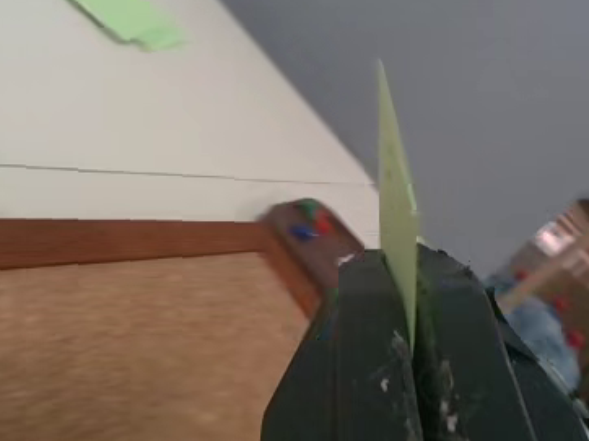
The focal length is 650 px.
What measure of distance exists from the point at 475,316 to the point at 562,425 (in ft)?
0.047

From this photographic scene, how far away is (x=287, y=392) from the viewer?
67 mm

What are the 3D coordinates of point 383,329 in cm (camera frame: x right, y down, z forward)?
(1.0, 1.2, 6.9)

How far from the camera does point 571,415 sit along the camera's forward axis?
0.061m

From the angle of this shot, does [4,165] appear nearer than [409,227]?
No

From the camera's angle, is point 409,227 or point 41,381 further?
point 41,381

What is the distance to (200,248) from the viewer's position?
0.935 ft

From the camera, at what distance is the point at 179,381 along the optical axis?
21.6 centimetres

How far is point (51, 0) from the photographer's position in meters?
0.414

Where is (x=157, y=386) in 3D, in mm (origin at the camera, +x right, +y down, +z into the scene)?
(-43, 53, 208)

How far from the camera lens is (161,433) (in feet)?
0.640

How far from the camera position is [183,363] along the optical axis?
0.224 m

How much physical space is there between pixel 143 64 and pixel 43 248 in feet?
0.840

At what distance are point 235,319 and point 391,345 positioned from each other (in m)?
0.201

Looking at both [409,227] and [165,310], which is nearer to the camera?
[409,227]

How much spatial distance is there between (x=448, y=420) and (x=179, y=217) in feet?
0.916

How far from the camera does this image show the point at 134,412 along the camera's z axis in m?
0.194
